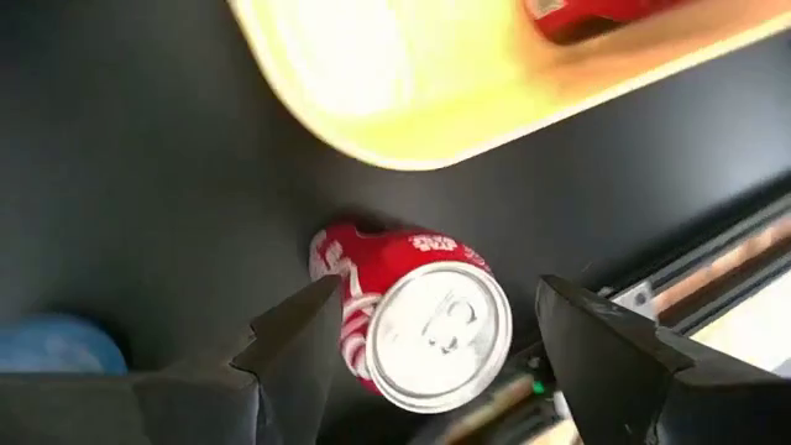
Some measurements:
The lateral correction needed for the raised rail at <729, 266> is to the right.
The approach-axis offset between the TCP and the raised rail at <729, 266> is 0.226 metres.
The along-axis distance from the fingertips to the red soda can at <433, 324> works out to 0.034 metres.
